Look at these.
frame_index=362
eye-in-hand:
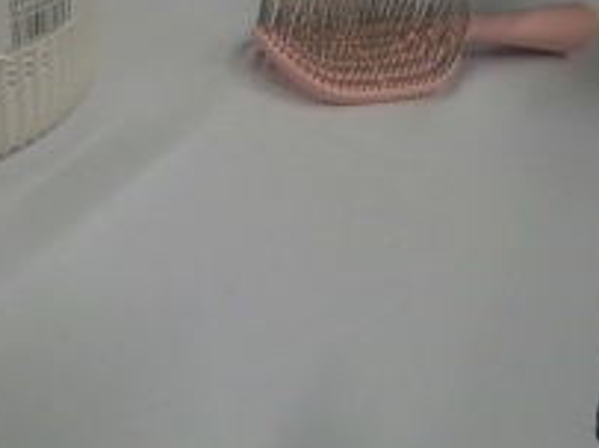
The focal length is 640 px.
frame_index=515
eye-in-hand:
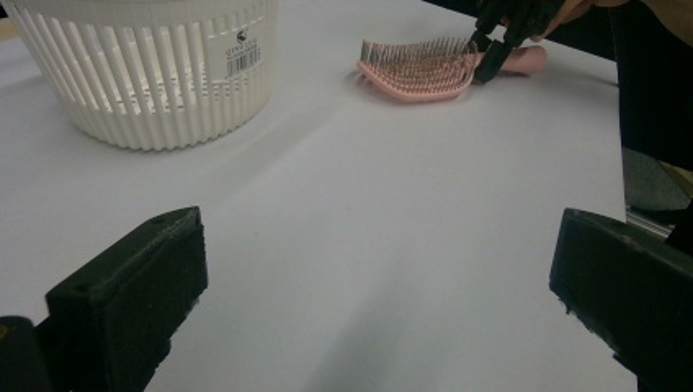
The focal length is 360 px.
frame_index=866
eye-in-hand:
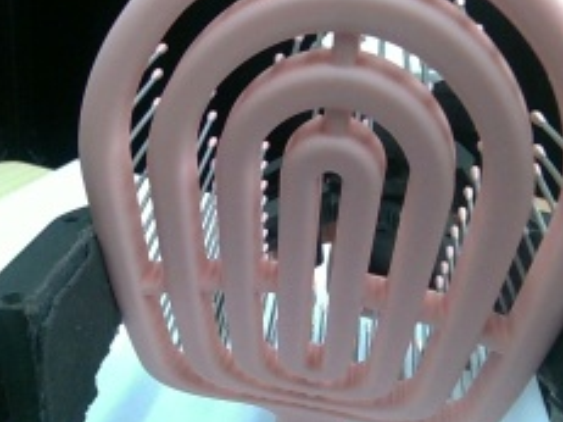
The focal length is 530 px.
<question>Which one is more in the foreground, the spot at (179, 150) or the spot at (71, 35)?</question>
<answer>the spot at (179, 150)</answer>
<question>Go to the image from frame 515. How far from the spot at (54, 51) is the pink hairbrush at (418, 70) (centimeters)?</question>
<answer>28.6 cm</answer>
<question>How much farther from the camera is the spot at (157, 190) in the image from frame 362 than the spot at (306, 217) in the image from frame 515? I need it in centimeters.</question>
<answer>3.8 cm</answer>
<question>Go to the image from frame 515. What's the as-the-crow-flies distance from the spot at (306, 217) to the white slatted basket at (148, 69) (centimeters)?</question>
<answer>12.2 cm</answer>
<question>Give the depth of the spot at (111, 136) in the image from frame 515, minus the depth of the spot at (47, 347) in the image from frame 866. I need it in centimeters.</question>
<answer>15.9 cm</answer>
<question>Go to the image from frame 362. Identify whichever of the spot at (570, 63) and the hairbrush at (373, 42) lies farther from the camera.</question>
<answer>the spot at (570, 63)</answer>
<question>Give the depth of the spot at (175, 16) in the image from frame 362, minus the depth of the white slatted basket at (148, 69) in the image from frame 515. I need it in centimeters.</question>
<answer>17.9 cm</answer>
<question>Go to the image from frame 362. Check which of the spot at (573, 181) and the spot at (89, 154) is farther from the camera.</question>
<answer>the spot at (573, 181)</answer>
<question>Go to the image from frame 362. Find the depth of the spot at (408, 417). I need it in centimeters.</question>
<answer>19.8 cm</answer>
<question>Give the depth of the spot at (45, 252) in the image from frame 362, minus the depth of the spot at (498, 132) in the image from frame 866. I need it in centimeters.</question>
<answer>15.0 cm</answer>
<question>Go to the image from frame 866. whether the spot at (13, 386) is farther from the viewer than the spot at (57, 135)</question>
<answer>no</answer>
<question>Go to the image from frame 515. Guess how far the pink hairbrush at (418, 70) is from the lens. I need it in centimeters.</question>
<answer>35.2 cm</answer>
